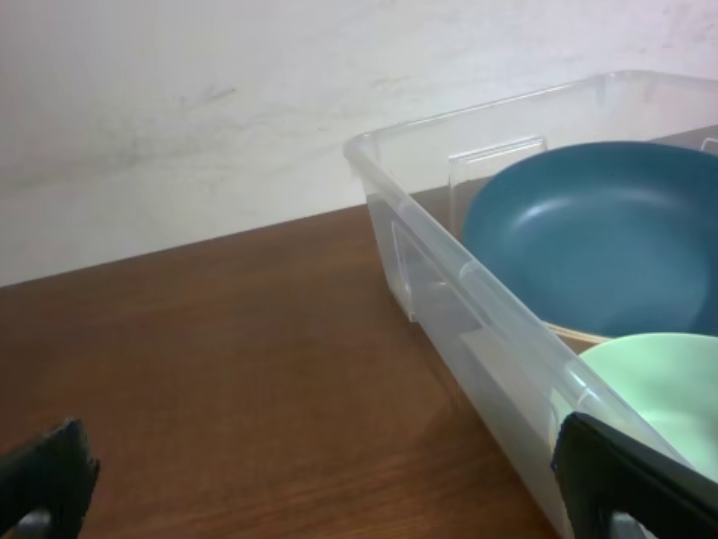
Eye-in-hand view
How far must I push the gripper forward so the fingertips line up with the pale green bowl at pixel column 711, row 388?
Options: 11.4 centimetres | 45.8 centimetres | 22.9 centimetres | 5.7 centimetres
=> 11.4 centimetres
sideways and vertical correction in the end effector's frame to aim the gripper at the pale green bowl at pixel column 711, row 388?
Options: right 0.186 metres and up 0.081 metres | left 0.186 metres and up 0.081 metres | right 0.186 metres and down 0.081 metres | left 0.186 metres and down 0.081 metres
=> right 0.186 metres and down 0.081 metres
